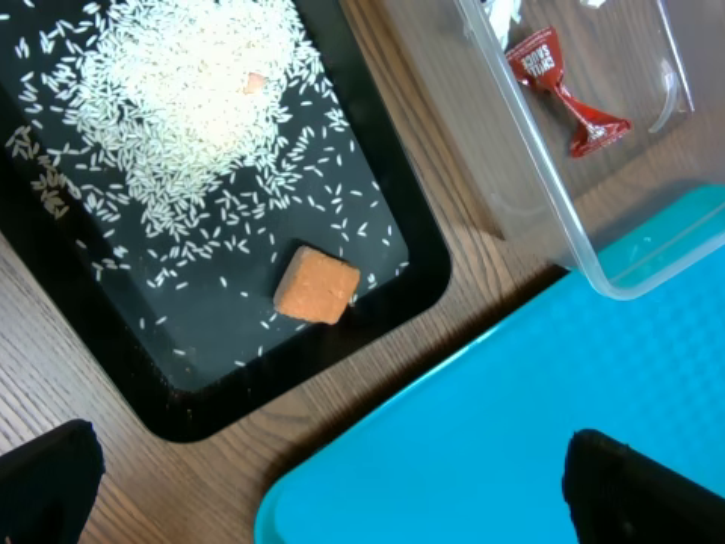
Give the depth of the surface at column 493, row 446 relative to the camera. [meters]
About 0.356 metres.
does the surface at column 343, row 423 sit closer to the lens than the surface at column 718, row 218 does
No.
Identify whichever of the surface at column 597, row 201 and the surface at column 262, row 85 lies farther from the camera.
The surface at column 597, row 201.
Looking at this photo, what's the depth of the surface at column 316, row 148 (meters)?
About 0.277 metres.
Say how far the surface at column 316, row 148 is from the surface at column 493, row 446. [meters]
About 0.242 metres.
